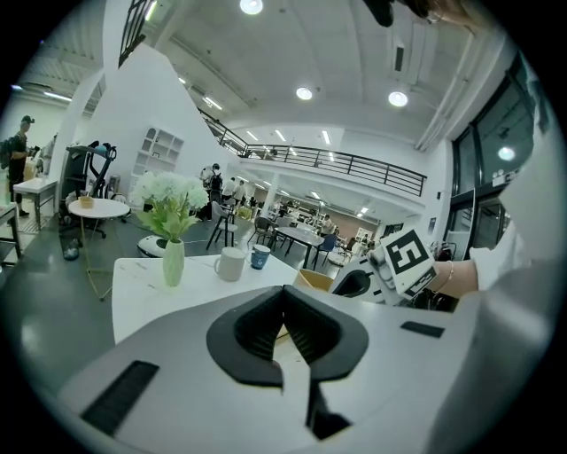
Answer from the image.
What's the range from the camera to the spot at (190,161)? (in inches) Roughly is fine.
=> Close to 118in.
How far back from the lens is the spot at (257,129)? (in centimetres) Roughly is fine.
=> Approximately 513cm.
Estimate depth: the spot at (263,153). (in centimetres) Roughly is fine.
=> Its depth is about 535cm.
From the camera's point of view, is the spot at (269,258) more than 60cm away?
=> Yes
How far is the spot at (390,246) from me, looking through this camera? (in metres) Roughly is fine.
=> About 0.17m.
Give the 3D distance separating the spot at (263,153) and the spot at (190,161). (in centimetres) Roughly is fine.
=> The distance is about 319cm.
